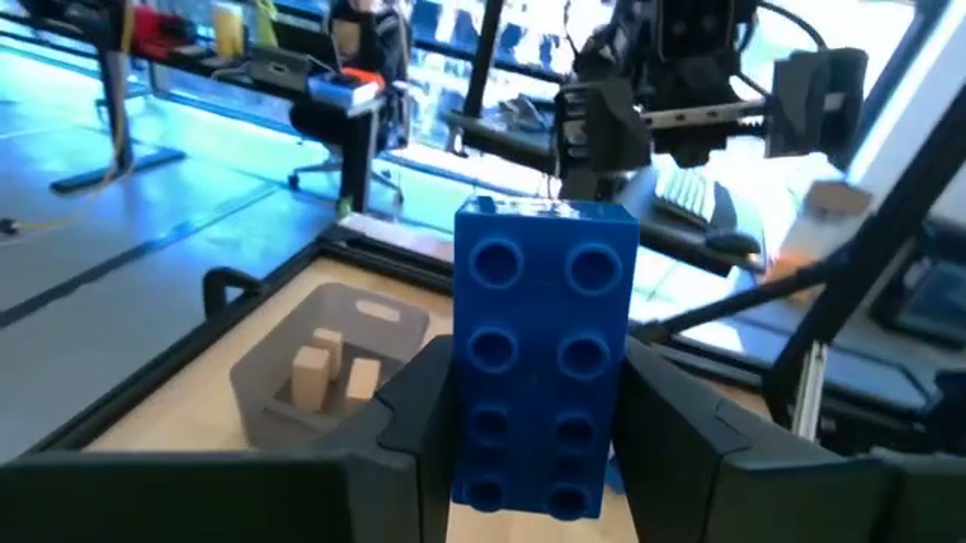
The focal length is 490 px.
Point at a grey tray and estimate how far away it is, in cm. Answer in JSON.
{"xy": [381, 323], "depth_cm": 60.9}
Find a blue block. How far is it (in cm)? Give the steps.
Location: (545, 249)
Edges: (455, 351), (619, 364)
Span in the image = √((619 − 455)² + (364 − 351)²) = 165 px
True span ≈ 3.0 cm
Distance = focal length × true span / span in the image = 490 × 3.0 / 165 = 8.9 cm
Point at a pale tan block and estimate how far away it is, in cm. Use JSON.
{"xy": [310, 364], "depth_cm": 50.0}
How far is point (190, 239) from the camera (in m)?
2.445
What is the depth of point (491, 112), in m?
1.288
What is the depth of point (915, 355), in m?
3.171
